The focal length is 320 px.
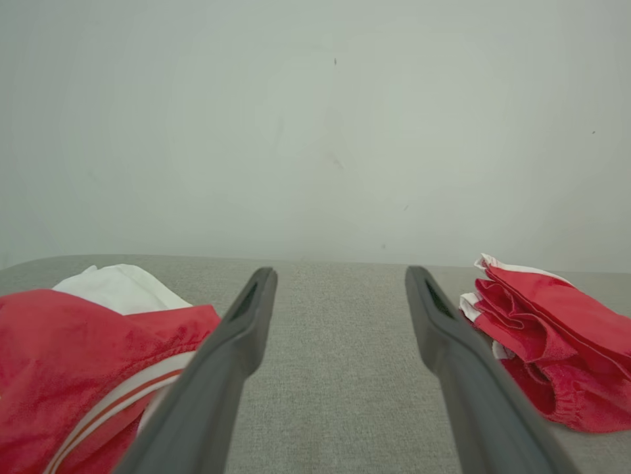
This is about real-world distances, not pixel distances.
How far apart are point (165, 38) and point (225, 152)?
18.7cm

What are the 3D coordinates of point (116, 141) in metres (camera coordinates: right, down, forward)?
(-0.334, -0.159, 0.554)

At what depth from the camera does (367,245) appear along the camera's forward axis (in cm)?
67.6

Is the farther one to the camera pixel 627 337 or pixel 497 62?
pixel 497 62

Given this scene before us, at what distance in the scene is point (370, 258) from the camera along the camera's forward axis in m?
0.687

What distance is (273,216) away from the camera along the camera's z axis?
0.628 meters

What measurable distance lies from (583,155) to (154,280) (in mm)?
839

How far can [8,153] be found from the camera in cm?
54.3

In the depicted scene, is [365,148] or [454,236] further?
[454,236]

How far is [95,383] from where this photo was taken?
0.151m

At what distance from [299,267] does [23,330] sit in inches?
10.90

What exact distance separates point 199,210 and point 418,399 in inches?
20.21

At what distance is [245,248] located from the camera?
646mm

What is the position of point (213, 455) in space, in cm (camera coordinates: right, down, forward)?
(-2.0, 4.3, 6.1)

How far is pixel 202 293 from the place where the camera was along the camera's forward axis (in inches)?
12.52

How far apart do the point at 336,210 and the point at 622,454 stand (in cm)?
52.0

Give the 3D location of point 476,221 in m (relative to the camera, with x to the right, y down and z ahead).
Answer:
(0.354, -0.034, 0.685)

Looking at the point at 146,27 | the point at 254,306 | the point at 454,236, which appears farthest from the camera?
the point at 454,236

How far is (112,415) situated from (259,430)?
8.1 centimetres

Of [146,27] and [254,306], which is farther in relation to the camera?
[146,27]

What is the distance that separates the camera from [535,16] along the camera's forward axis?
55.1 cm

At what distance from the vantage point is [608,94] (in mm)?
614

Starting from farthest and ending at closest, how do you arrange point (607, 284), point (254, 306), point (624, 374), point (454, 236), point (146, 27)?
point (454, 236) → point (146, 27) → point (607, 284) → point (624, 374) → point (254, 306)
